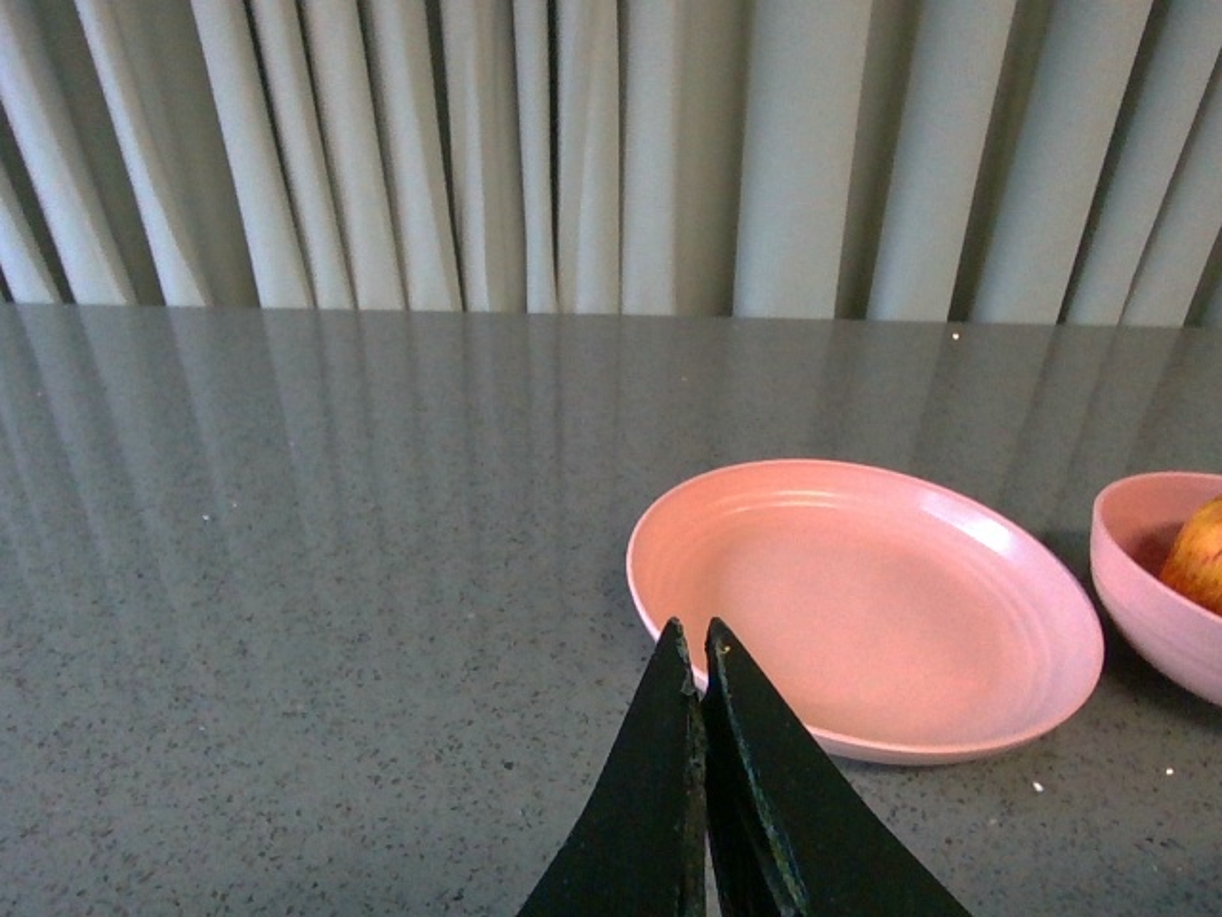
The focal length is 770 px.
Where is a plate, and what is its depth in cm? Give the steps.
Pixel: (913, 625)
Endpoints: (654, 504), (1074, 711)
Size in pixels = sqrt((1074 - 654)^2 + (711 - 504)^2) = 468 px
True size ≈ 19.0 cm
Depth = focal length * true size / size in pixels = 770 * 19.0 / 468 = 31.3 cm
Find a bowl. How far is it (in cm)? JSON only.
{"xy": [1142, 511], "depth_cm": 35.0}
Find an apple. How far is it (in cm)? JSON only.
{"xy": [1190, 572], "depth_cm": 31.9}
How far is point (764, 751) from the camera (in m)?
0.073
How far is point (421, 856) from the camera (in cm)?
24.0
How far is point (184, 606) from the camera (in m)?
0.343
